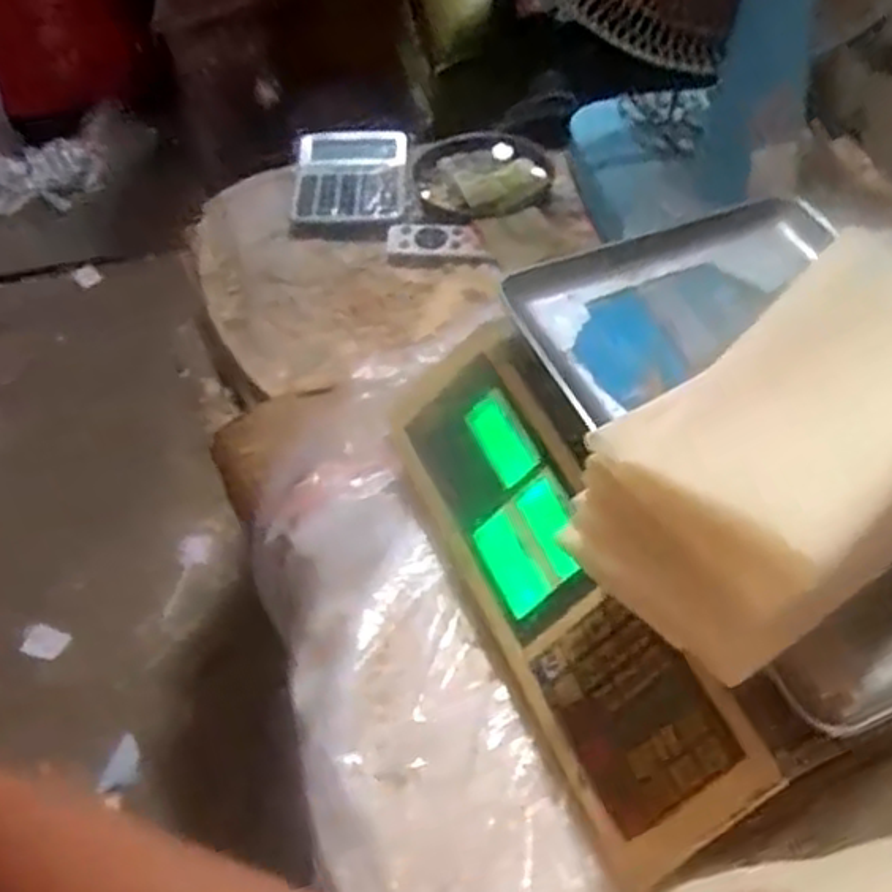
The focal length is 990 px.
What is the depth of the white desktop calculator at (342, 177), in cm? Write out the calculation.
Edge pixels: (294, 177), (407, 177)
Real size ≈ 10.3 cm
Size in the image = 407 - 294 = 113 px
Depth = focal length · real size / size in the image = 990 · 10.3 / 113 = 90.2 cm
